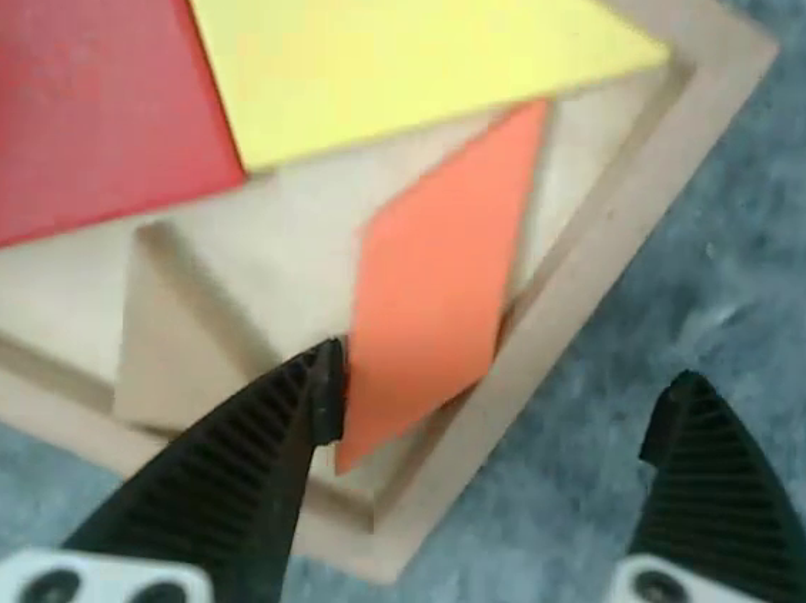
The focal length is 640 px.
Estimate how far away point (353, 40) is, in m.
0.097
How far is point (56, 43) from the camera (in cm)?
9.5
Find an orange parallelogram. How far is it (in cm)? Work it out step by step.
Pixel: (438, 282)
Opposite edges: (356, 267), (507, 300)
Span in the image = √((507 - 356)² + (300 - 267)²) = 155 px
True span ≈ 2.7 cm
Distance = focal length × true span / span in the image = 640 × 2.7 / 155 = 11.1 cm
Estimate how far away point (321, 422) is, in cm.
11.5
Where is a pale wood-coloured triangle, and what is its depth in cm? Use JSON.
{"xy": [180, 347], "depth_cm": 11.6}
